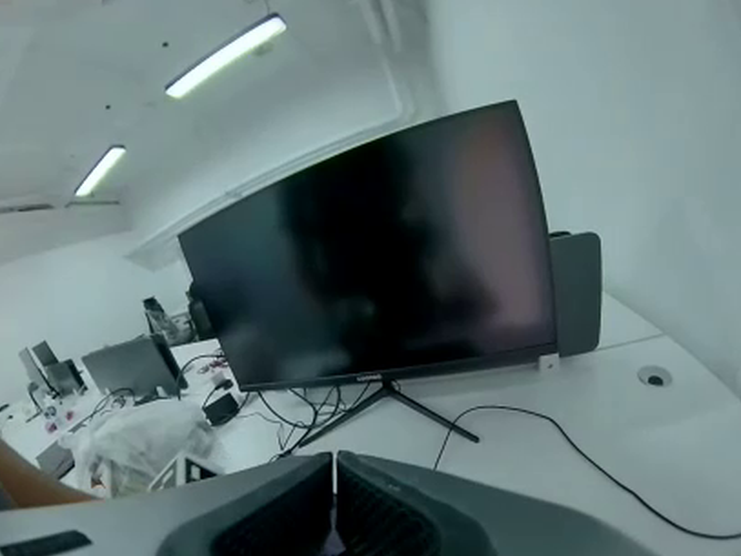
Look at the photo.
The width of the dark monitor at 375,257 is 0.35 meters.
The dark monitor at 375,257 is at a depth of 0.40 meters.
